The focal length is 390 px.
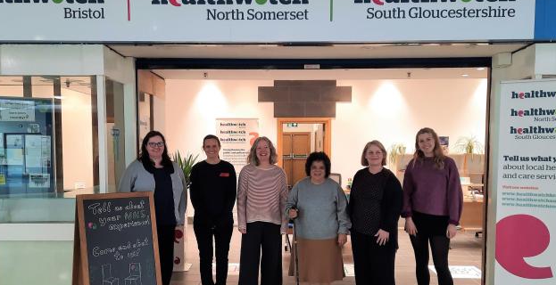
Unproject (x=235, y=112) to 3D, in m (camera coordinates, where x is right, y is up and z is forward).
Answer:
(-0.82, 0.57, 7.34)

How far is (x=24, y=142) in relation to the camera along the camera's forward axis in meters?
3.29

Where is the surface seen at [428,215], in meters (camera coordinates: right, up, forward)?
(1.22, -0.59, 3.20)

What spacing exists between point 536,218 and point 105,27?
3462mm

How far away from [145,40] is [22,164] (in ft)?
5.21

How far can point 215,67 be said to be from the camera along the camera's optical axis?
406cm

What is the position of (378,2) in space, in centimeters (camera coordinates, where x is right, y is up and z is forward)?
(80, 111, 313)

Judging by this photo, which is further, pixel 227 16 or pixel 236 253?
pixel 236 253

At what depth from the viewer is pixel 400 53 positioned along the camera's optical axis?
3.84m

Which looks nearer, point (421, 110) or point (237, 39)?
point (237, 39)

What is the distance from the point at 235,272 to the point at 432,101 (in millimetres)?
5105

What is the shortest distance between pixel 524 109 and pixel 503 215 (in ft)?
2.43

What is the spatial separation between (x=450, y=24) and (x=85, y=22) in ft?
9.52

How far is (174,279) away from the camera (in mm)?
4340

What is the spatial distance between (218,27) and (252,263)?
80.6 inches

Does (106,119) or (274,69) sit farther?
(274,69)

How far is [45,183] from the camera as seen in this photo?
10.9ft

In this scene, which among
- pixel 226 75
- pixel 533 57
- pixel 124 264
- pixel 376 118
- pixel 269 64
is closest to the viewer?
pixel 124 264

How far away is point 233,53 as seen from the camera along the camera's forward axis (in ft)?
12.3

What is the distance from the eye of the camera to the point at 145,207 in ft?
9.53

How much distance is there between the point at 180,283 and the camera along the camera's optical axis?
4.21 metres

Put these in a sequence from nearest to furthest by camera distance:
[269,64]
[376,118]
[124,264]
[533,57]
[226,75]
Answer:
[124,264] → [533,57] → [269,64] → [226,75] → [376,118]

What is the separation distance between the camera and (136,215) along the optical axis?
2861 mm
